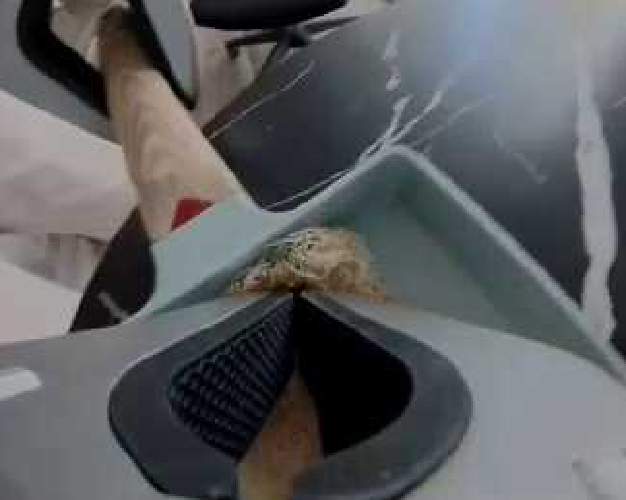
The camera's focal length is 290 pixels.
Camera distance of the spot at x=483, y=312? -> The camera is 114 mm from the spot at x=483, y=312.
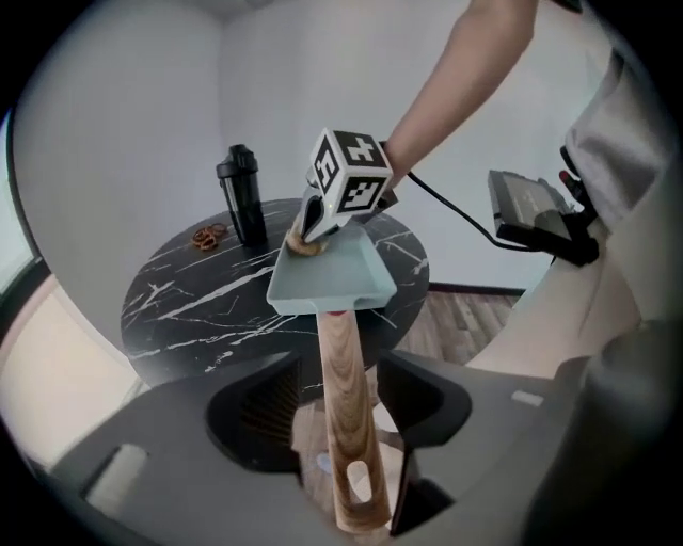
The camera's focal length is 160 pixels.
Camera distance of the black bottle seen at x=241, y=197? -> The camera is 287 mm from the black bottle seen at x=241, y=197.
